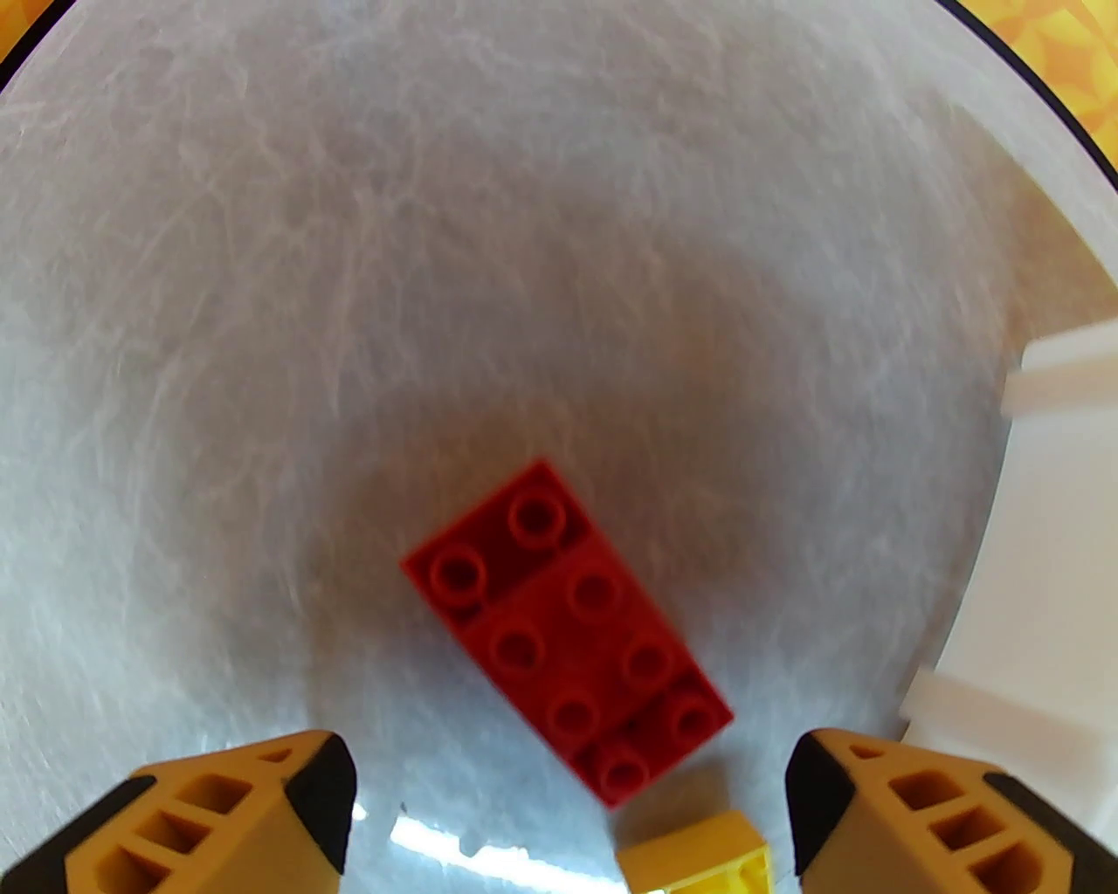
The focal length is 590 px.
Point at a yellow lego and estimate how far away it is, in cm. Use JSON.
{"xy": [699, 858], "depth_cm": 10.2}
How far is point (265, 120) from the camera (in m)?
0.11
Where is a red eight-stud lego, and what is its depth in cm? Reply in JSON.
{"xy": [568, 638], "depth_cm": 9.9}
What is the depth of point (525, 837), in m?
0.12
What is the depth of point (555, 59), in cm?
12.4
